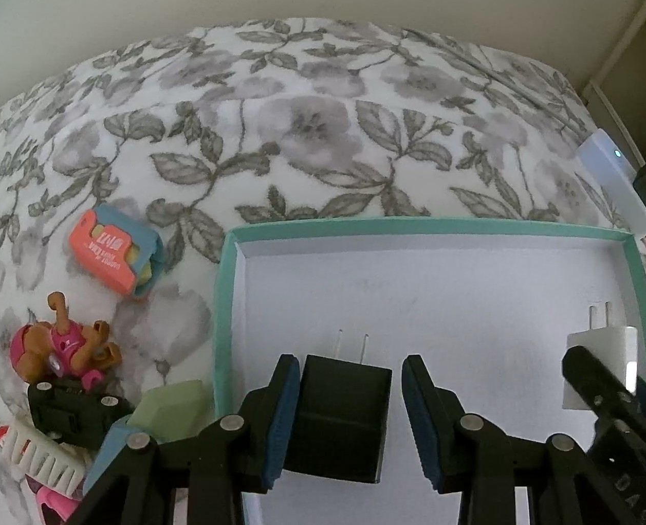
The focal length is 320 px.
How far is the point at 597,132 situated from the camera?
205mm

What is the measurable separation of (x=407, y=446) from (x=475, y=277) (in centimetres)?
10.2

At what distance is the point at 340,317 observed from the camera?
0.159m

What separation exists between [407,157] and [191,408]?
200mm

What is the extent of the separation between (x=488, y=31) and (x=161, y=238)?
0.454 metres

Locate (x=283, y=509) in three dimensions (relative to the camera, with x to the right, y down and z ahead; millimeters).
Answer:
(-23, 122, 121)

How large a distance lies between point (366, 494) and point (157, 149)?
25.9cm

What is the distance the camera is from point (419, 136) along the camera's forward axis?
206mm

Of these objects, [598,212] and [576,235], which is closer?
[576,235]

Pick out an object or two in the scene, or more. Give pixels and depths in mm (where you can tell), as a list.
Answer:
- orange card pack (110,249): 152 mm
- black plug adapter (342,418): 115 mm
- white comb (43,454)
- black toy car (74,411)
- green block (169,408): 123 mm
- toy dog (59,344)

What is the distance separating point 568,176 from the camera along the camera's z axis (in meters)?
0.211

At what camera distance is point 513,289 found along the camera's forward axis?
0.167 metres

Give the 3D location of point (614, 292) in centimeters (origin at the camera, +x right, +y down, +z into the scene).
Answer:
(22.9, 1.9, 17.0)

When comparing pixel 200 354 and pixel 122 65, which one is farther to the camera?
pixel 122 65

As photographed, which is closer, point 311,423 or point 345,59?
point 311,423

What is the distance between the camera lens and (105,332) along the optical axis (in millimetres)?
149

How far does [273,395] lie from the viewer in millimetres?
91

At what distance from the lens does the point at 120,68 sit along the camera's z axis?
25.6 centimetres
